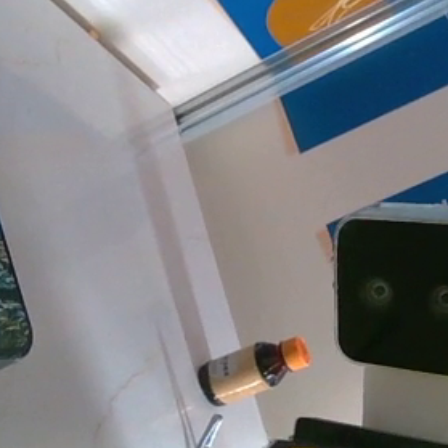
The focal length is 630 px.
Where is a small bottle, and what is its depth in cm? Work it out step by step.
Position in the image: (251, 370)
Opposite edges: (203, 388), (307, 348)
Apparent span = √((307 − 203)² + (388 − 348)²) = 111 px
Real span ≈ 10.4 cm
Distance from the camera = focal length × real span / apparent span = 630 × 10.4 / 111 = 59.0 cm
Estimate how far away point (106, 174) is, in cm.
58.8
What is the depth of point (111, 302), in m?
0.507
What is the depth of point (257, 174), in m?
0.874
